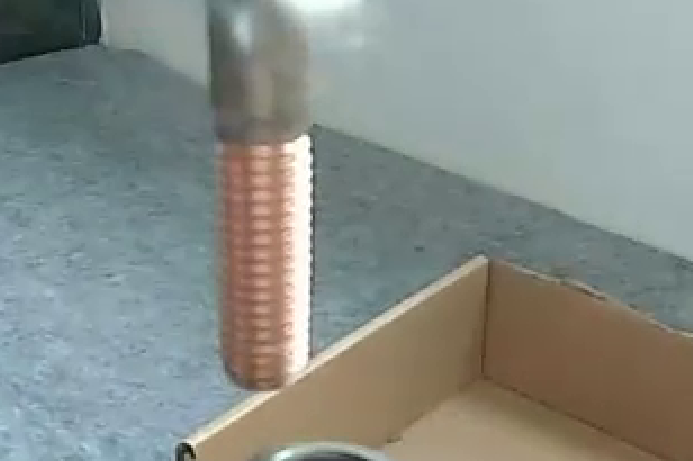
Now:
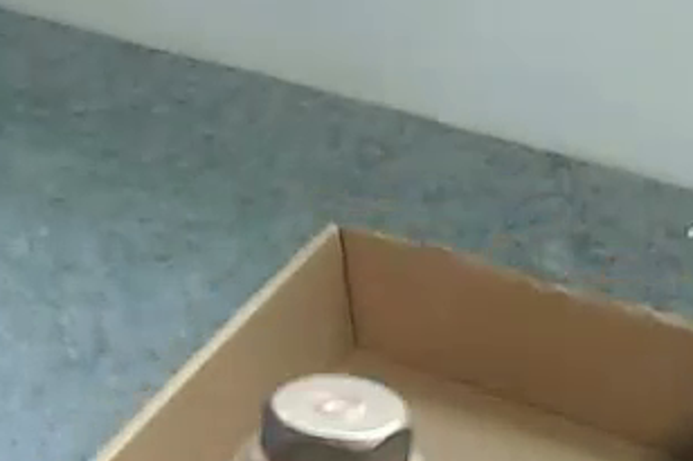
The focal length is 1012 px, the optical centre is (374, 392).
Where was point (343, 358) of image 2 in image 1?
[467, 383]
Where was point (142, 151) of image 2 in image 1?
hidden
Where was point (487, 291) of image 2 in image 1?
[619, 329]
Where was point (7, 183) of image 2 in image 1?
[174, 207]
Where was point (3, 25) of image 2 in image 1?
[182, 90]
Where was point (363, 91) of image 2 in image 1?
[503, 182]
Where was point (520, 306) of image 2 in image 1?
[649, 347]
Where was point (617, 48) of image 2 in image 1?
out of view
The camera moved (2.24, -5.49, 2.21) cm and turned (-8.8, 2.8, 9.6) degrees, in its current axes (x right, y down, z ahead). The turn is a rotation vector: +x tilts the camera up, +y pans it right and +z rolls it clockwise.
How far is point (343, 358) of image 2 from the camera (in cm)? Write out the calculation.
Match in image 1: (467, 383)
Lens distortion: small
With the camera's turn undone = (467, 383) rotated by (8.8, -2.8, -9.6) degrees = (402, 216)
Disparity in y = 216 - 358 = -142 px
Pixels from centre = 216 - 392 = -176 px
Depth = (focal length * move down - pixels from centre * move ahead) / disparity = (1012 * (-5.49) - (-176) * 2.21) / (-142) = (-5555.88 - (-388.96)) / (-142) = -5166.92 / (-142) = 36.4 cm
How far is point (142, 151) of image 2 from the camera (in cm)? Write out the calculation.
Match in image 1: hidden, so can't triangulate
Depth by eye: about 49.0 cm
